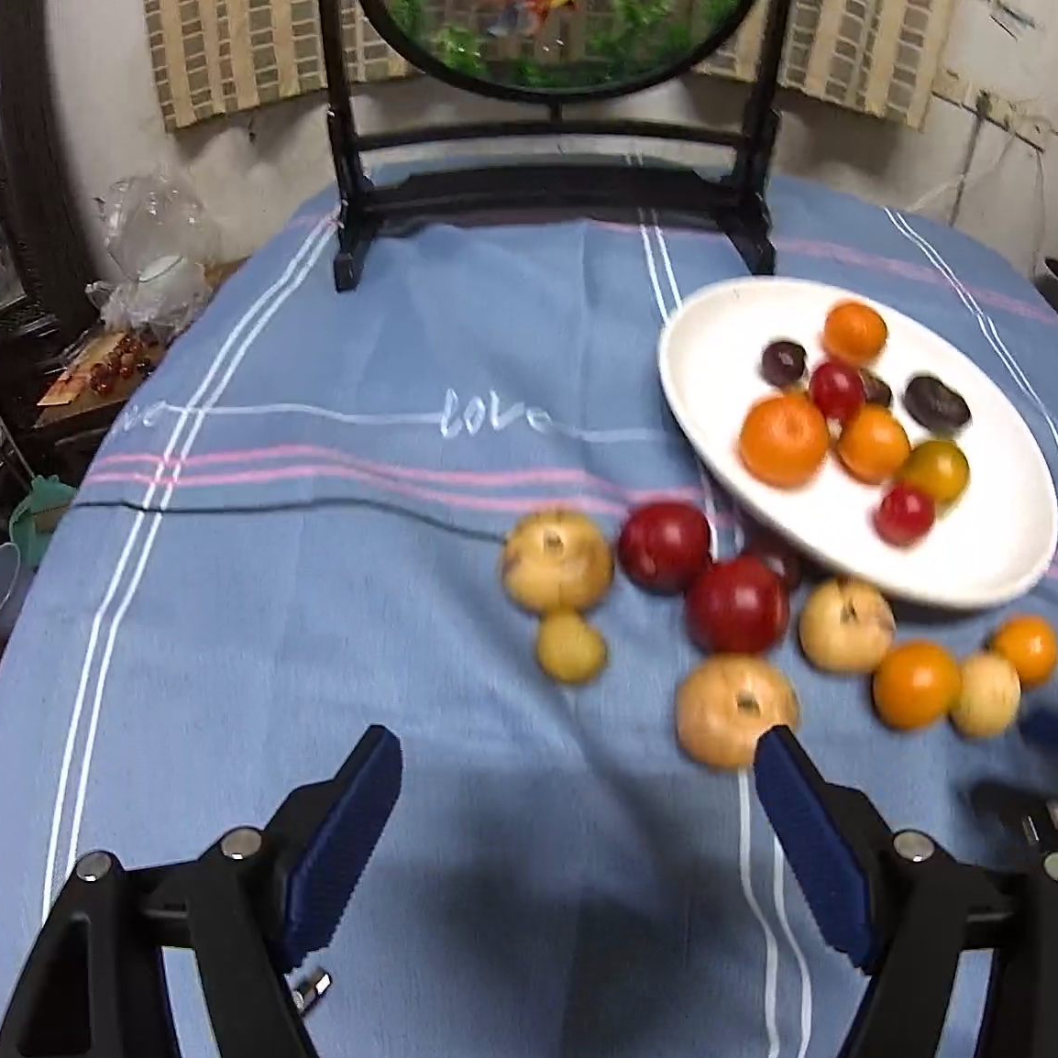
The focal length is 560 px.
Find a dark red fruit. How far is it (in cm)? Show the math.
Location: (665, 540)
Edges: (617, 547), (710, 547)
Span in the image = 710 - 617 = 93 px
True span: about 3.7 cm
Distance from the camera = focal length * true span / span in the image = 560 * 3.7 / 93 = 22.3 cm
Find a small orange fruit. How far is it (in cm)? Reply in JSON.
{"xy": [914, 685], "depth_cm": 19.0}
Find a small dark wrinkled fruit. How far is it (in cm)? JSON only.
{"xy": [930, 399], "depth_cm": 28.5}
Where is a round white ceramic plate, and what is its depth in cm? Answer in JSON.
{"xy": [990, 548], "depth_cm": 24.7}
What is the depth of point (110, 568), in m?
0.222
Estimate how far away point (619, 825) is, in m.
0.185
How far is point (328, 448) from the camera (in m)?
0.267
